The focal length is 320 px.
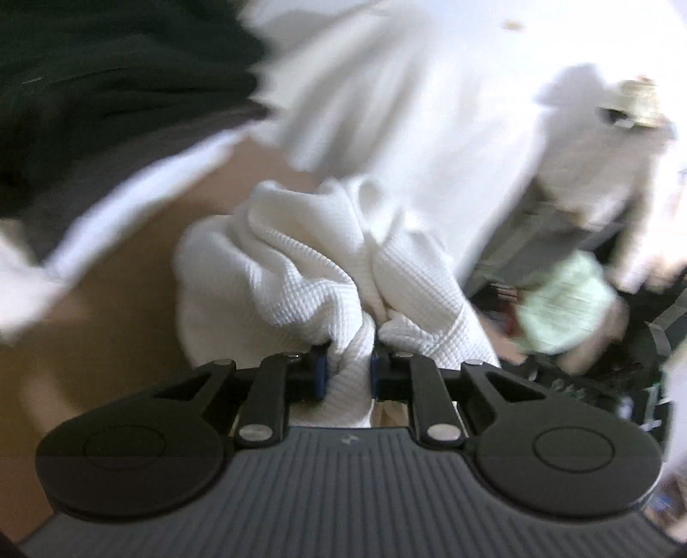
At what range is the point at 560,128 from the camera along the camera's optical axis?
106.8cm

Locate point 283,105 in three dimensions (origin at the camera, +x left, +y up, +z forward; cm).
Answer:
(18.3, 47.5, 78.0)

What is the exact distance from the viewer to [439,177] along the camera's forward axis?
2.813ft

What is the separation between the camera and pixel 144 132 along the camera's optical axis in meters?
0.159

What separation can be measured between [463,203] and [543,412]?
0.920m

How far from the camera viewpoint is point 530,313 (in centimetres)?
116.1

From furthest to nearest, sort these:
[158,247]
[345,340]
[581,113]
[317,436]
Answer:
[581,113] → [158,247] → [345,340] → [317,436]

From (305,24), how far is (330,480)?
3.409ft

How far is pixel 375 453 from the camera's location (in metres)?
0.058

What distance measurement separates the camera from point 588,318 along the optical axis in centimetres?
109.4

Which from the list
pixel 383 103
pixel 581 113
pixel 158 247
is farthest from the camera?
pixel 581 113

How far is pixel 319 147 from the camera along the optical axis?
79.1cm

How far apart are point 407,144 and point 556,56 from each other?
992mm

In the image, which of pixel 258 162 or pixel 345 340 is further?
pixel 258 162

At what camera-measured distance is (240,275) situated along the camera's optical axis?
0.134 meters

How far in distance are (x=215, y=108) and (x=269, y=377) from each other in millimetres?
248

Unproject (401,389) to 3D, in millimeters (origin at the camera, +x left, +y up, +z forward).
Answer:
(-16, -35, 100)

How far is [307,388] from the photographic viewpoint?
99 mm

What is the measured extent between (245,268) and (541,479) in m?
0.128

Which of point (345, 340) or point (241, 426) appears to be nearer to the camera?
point (241, 426)

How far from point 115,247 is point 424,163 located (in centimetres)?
78.9

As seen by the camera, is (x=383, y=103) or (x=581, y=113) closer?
(x=383, y=103)

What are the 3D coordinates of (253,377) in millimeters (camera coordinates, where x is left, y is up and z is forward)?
(29, -29, 92)
